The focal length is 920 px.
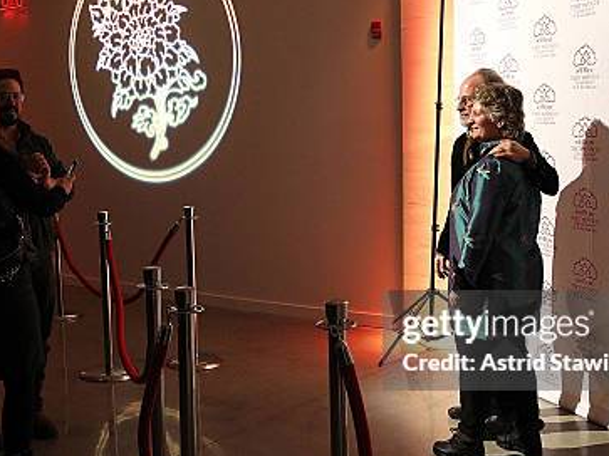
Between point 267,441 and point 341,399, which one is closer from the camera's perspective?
point 341,399

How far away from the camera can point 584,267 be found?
408 cm

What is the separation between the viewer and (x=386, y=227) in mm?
5946

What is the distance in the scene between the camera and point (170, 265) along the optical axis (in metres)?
7.25

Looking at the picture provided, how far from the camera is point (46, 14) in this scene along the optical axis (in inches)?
314

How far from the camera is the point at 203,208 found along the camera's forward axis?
22.9ft

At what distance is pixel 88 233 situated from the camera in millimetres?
7937

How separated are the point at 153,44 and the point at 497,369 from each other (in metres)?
4.40

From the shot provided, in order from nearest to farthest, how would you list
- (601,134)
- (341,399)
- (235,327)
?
(341,399), (601,134), (235,327)

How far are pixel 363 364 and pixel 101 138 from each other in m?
3.49

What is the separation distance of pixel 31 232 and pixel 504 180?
1.85m

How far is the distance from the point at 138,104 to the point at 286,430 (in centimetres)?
386

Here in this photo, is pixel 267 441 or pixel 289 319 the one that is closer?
pixel 267 441

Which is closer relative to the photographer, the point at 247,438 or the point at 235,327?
the point at 247,438

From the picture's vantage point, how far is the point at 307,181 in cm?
632

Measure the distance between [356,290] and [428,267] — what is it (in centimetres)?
74

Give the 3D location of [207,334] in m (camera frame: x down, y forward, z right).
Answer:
(0.70, 6.05, -0.64)

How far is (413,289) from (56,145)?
12.8 ft

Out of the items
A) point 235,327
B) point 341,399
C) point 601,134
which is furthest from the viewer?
point 235,327

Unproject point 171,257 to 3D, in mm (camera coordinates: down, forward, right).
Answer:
(230, 7227, -1040)

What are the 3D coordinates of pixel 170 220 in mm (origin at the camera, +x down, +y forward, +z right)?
(-59, 7215, -1051)

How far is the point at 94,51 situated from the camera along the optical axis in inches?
299

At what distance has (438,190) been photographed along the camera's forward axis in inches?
211
